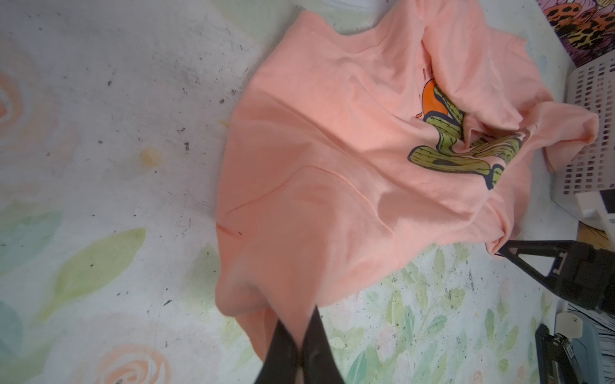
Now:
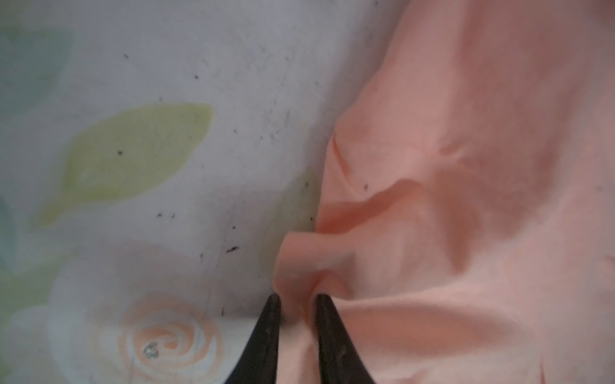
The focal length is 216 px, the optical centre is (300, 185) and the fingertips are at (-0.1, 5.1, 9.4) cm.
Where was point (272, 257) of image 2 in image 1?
[193, 300]
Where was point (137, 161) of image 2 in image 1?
[102, 267]
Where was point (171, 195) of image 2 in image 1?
[125, 280]
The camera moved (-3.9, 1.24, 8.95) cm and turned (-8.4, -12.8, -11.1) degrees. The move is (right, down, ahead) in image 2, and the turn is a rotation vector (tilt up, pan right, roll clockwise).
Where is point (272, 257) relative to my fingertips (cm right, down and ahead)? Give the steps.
Same point in image 1: (193, 300)
Lens distortion: small, but non-square pixels can throw off triangulation
Depth by eye ≈ 9.3 cm
Right of the camera ≈ -1.2 cm
Down from the camera ≈ 2.9 cm
From the fingertips = (right, down, depth) - fingertips = (-1.2, 2.9, 9.3) - (-0.1, 5.1, 9.4) = (-1.1, -2.2, -0.1) cm
Between the fingers? no
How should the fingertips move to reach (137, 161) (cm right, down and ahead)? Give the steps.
Same point in image 1: (102, 267)
Lens distortion: small
Corrected for the turn = (102, 267) rotated by (8.4, 12.8, 11.1) degrees = (174, 195)
Disparity in x = 174 - 137 = 37 px
Pixels from centre = 174 - 300 = -126 px
Depth = (focal length · move right - pixels from centre · move ahead) / disparity = (216 · (-3.9) - (-126) · 8.95) / 37 = (-842.4 - (-1127.7)) / 37 = 285.3 / 37 = 7.7 cm
Right of the camera = (x - centre x) · depth / focal length = (137 - 300) · 7.7 / 216 = -5.8 cm
Down from the camera = (y - centre y) · depth / focal length = (161 - 185) · 7.7 / 216 = -0.9 cm
From the fingertips = (right, down, depth) - fingertips = (-5.8, -0.9, 7.7) - (-0.1, 5.1, 9.4) = (-5.7, -6.0, -1.7) cm
Between the fingers? no
